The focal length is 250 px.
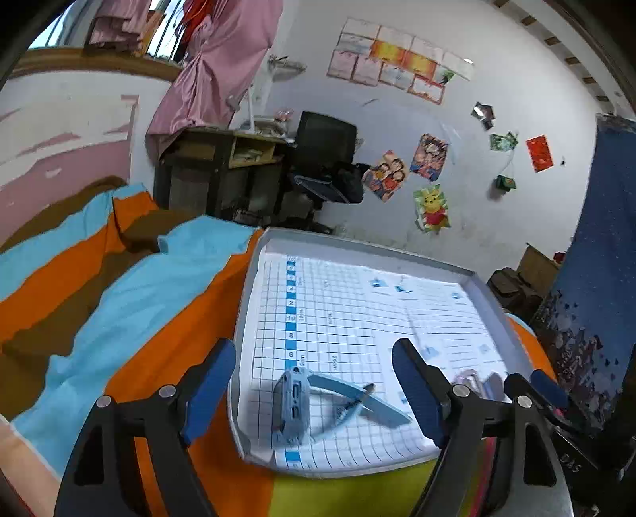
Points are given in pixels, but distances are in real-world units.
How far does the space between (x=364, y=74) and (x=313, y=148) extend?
2.723ft

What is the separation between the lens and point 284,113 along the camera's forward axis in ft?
5.28

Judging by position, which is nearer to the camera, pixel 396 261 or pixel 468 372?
pixel 468 372

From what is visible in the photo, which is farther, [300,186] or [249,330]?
[300,186]

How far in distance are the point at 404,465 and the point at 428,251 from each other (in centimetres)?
212.4

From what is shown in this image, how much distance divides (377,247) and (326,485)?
0.916 feet

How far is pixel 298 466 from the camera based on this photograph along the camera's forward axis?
11.9 cm

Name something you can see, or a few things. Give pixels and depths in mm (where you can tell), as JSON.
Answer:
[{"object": "tray", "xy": [398, 248]}, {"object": "blue watch", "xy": [296, 405], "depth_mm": 134}]

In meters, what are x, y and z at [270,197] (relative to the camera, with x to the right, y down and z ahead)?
(-0.370, -0.676, 1.990)

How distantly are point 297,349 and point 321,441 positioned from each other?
0.08 meters

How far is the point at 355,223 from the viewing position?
2001mm

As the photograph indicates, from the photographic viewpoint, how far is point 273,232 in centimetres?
28.2

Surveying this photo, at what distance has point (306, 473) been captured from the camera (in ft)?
0.36

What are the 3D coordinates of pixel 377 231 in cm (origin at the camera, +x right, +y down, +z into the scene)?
(53.6, -38.4, 199.7)

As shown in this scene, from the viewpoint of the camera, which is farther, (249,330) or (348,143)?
(348,143)

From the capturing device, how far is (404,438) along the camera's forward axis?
0.505 feet

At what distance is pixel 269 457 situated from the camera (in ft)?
0.39

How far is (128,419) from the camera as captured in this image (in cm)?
5.0
